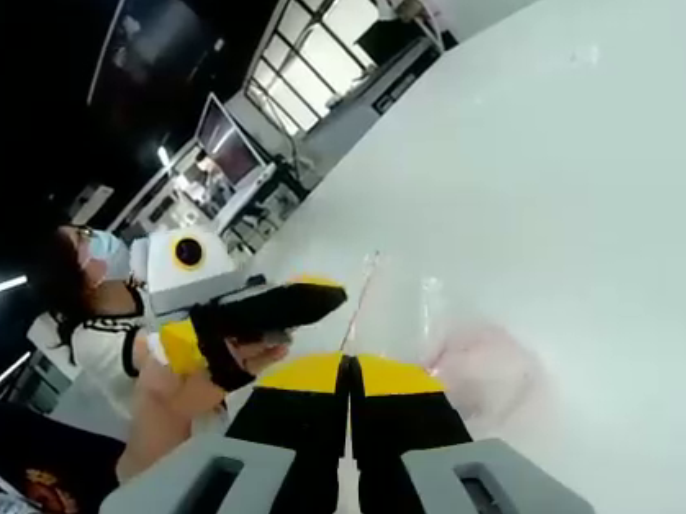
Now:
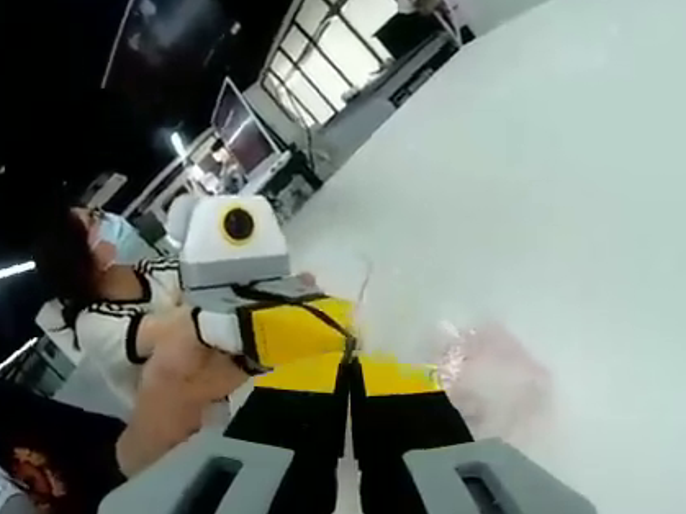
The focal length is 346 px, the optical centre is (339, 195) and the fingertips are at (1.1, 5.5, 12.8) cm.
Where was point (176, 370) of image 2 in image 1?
[162, 385]
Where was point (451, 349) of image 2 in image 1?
[447, 348]
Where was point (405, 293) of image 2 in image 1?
[395, 299]
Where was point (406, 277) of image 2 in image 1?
[395, 283]
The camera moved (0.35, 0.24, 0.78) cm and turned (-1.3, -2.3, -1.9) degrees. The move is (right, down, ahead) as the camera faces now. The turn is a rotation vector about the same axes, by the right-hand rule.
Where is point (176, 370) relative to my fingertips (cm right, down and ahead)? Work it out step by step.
In image 1: (162, 385)
Lens distortion: too large to triangulate
Estimated depth: about 23.0 cm
Right of the camera: about -13.2 cm
Down from the camera: about 14.1 cm
Offset = (right, down, depth) - fingertips = (-13.2, 14.1, 23.0) - (1.1, 5.5, 12.8) = (-14.3, 8.6, 10.2) cm
Between the fingers? no
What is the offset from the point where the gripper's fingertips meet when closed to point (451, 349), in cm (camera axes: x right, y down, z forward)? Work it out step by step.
In image 1: (447, 348)
Lens distortion: too large to triangulate
Estimated depth: about 19.4 cm
Right of the camera: about 7.0 cm
Down from the camera: about 9.7 cm
Offset = (right, down, depth) - fingertips = (7.0, 9.7, 19.4) - (1.1, 5.5, 12.8) = (5.9, 4.2, 6.6) cm
Between the fingers? no
